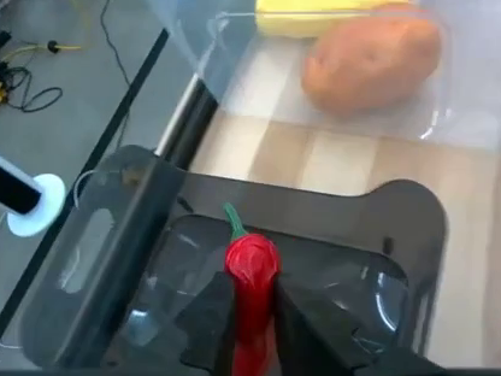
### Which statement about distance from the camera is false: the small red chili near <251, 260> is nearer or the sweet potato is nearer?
the sweet potato is nearer

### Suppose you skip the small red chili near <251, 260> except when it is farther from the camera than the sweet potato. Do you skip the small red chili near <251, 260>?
yes

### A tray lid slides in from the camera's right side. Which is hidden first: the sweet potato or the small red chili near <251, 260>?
the sweet potato

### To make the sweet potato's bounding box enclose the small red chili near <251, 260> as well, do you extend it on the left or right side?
left

